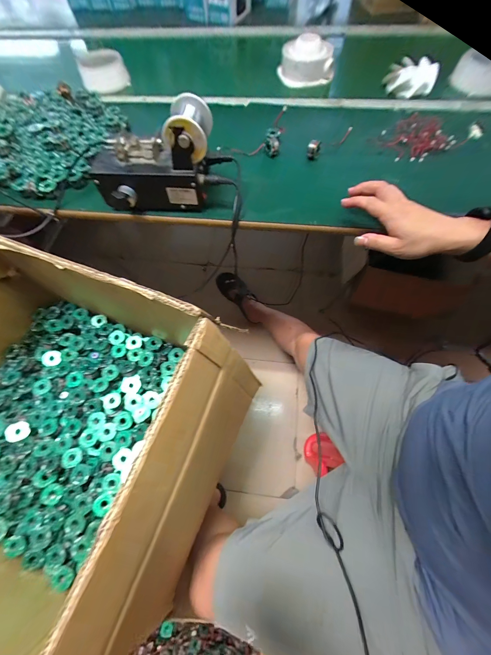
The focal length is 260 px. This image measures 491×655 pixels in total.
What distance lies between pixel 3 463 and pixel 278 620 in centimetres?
52.7

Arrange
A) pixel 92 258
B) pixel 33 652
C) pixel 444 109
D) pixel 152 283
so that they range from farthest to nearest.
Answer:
pixel 152 283 > pixel 92 258 > pixel 444 109 > pixel 33 652

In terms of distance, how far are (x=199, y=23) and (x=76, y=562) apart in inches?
59.52

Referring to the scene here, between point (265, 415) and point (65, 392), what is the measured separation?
2.411 feet

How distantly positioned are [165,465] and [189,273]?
4.272 ft

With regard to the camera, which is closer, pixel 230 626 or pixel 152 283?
pixel 230 626

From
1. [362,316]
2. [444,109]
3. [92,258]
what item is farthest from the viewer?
[92,258]

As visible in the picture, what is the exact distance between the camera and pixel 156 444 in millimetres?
290

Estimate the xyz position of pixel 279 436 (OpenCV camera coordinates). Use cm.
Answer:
(13.5, 43.3, 101.3)

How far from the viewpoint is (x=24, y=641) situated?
0.319 metres

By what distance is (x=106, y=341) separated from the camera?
1.822ft

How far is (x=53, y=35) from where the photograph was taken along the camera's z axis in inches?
36.82

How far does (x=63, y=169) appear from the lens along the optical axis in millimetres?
515

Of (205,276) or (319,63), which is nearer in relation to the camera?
(319,63)

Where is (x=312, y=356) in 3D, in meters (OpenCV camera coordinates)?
(0.182, 0.080, 0.698)

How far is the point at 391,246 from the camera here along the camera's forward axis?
39.3 centimetres

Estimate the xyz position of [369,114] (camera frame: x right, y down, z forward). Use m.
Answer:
(0.325, -0.556, 0.670)

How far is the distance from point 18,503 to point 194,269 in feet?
3.984

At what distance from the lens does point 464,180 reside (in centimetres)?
57.9

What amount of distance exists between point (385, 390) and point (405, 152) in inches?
20.12

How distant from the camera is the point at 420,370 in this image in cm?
50.4

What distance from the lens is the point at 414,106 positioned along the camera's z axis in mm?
653

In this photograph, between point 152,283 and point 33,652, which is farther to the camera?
point 152,283
